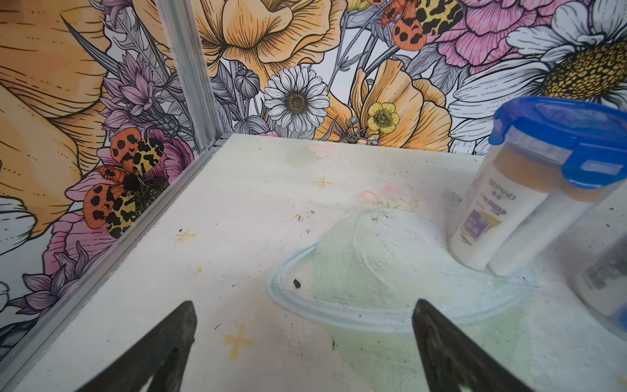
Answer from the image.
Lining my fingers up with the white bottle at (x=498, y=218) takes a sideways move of 16 cm right.
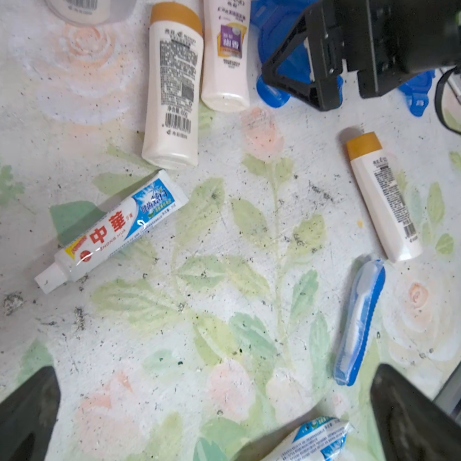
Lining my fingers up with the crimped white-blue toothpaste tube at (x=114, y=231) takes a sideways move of 6 cm left.
